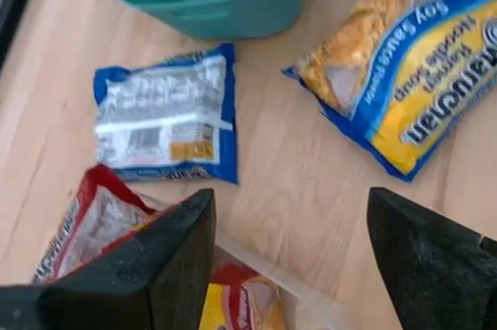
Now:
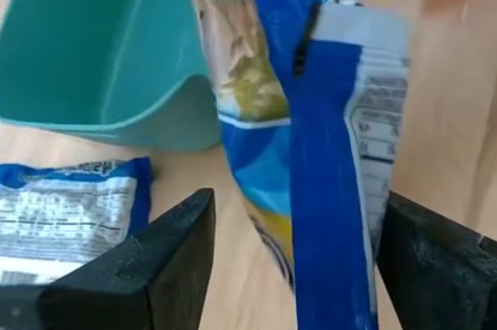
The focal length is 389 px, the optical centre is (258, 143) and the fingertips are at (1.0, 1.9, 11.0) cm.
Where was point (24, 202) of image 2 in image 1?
[137, 85]
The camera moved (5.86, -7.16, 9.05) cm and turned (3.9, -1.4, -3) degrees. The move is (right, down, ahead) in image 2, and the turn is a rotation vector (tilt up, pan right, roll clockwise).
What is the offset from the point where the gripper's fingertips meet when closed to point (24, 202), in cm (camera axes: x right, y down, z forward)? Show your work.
Match in image 1: (137, 85)
Lens distortion: small
With the camera's turn undone = (137, 85) rotated by (-3.9, 1.4, 3) degrees = (151, 106)
Disparity in x = 151 − 24 = 127 px
Pixels from centre = 151 − 258 = -107 px
Depth = (focal length × move right − pixels from centre × move ahead) / disparity = (389 × 5.86 − (-107) × 9.05) / 127 = (2279.54 − (-968.35)) / 127 = 3247.89 / 127 = 25.6 cm
Right of the camera = (x − centre x) × depth / focal length = (24 − 258) × 25.6 / 389 = -15.4 cm
Down from the camera = (y − centre y) × depth / focal length = (202 − 143) × 25.6 / 389 = 3.9 cm
From the fingertips = (right, down, depth) − fingertips = (-15.4, 3.9, 25.6) − (1.0, 1.9, 11.0) = (-16.4, 2.0, 14.6) cm
Would the fingertips close on that exact spot? no
